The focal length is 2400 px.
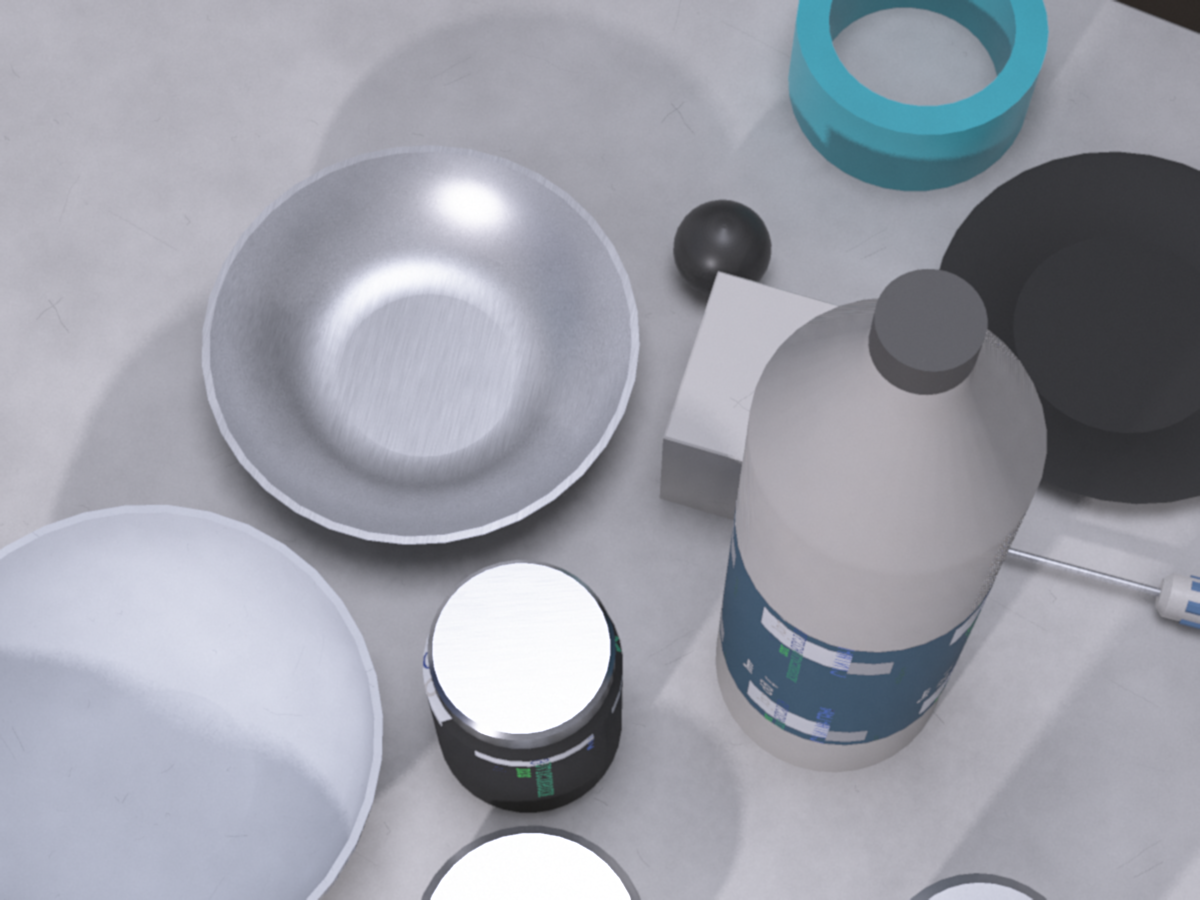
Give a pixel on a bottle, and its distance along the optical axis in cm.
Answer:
(872,520), 68.1 cm

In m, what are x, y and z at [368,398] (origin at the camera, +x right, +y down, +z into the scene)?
(-0.093, -0.021, 0.962)

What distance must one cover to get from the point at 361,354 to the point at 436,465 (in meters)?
0.058

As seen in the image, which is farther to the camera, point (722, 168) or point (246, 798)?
point (722, 168)

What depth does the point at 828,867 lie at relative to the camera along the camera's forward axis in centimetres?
89.5

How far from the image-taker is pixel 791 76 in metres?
1.004

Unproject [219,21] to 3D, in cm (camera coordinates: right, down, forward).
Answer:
(-16.4, -18.4, 103.2)

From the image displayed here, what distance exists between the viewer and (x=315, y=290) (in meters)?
0.972

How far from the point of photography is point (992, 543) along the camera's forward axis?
69.5 centimetres

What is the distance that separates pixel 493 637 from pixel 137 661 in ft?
0.562

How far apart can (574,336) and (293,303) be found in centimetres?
11.4

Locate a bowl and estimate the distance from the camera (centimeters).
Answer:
(420,344), 97.0 centimeters

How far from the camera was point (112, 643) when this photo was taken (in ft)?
3.006

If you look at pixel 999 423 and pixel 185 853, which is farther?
pixel 185 853

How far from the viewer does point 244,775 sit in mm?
904

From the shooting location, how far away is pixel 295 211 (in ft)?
3.152

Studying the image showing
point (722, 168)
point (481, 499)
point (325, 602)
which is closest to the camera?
point (325, 602)

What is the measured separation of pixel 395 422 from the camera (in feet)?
3.142

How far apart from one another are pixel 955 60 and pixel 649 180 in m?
0.143
